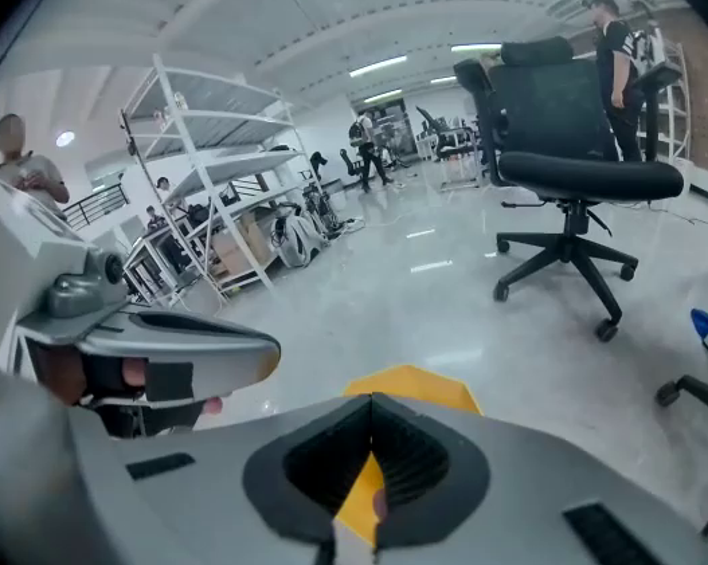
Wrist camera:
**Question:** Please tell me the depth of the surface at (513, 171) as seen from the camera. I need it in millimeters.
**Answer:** 382 millimeters.

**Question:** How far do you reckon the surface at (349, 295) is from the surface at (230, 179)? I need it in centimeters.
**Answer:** 206.3 centimeters.

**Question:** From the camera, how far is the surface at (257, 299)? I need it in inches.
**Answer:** 58.0 inches.

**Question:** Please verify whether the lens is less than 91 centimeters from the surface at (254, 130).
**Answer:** No.

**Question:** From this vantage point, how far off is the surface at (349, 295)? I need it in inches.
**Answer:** 41.2 inches.

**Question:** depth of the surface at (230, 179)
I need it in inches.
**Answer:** 78.2 inches.

